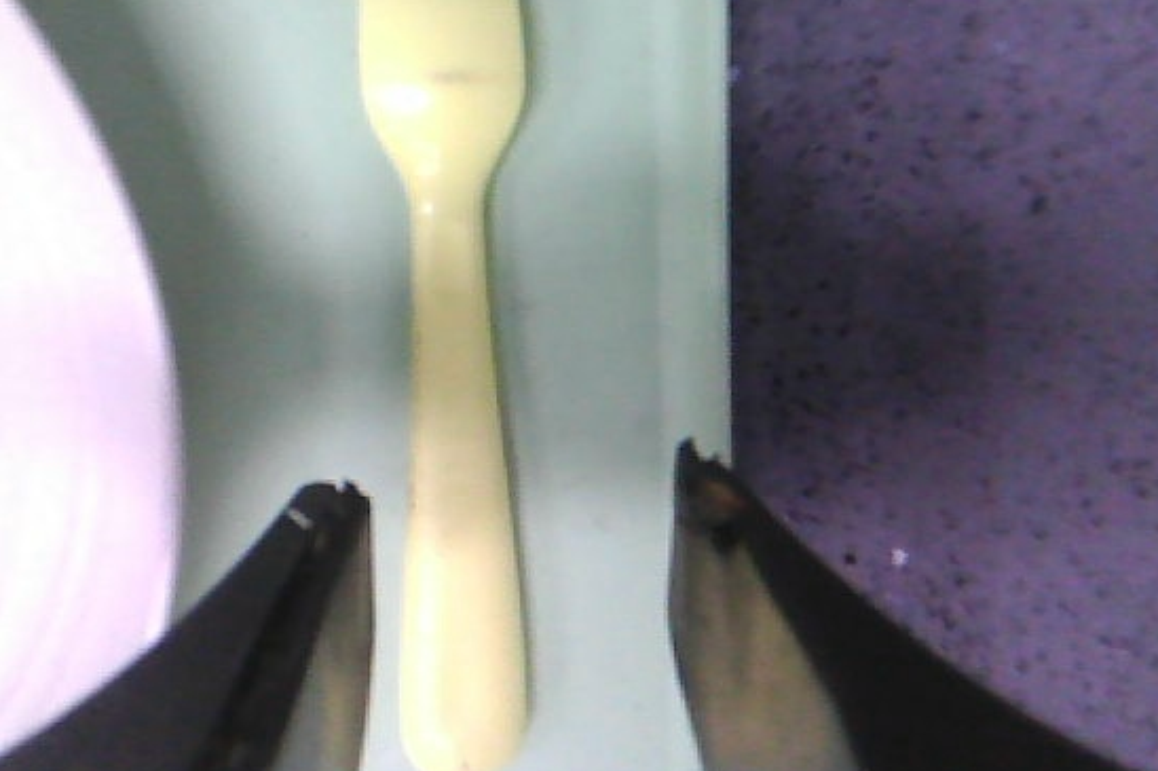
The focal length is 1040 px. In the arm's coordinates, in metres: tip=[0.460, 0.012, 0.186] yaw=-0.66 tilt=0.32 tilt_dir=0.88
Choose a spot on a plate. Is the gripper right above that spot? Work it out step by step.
Plate: at (3, 442)
Spot straight below the gripper: (515, 447)
Error right in the picture ~ -0.083 m
Error up in the picture ~ 0.004 m
Picture right, in the arm's axes = (cos(yaw), sin(yaw)) = (cos(-0.66), sin(-0.66)) = (0.790, -0.613)
Picture up, in the arm's axes = (-sin(yaw), cos(yaw)) = (0.613, 0.790)
Move = error right * picture right + error up * picture up = -0.083 * (0.790, -0.613) + 0.004 * (0.613, 0.790) = (-0.063, 0.054) m
Target = tip + move = (0.460, 0.012) + (-0.063, 0.054) = (0.397, 0.066) m
Length of the move = sqrt((-0.063)**2 + 0.054**2) = 0.083 m
Lined up (within 0.02 m)? 0.083 >= 0.02, so no
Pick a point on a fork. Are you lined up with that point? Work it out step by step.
Fork: at (440, 17)
Spot straight below the gripper: (515, 447)
Error right in the picture ~ -0.010 m
Error up in the picture ~ 0.070 m
Picture right, in the arm's axes = (cos(yaw), sin(yaw)) = (cos(-0.66), sin(-0.66)) = (0.790, -0.613)
Picture up, in the arm's axes = (-sin(yaw), cos(yaw)) = (0.613, 0.790)
Move = error right * picture right + error up * picture up = -0.010 * (0.790, -0.613) + 0.070 * (0.613, 0.790) = (0.035, 0.061) m
Target = tip + move = (0.460, 0.012) + (0.035, 0.061) = (0.495, 0.073) m
Length of the move = sqrt(0.035**2 + 0.061**2) = 0.070 m
Lined up (within 0.02 m)? 0.070 >= 0.02, so no
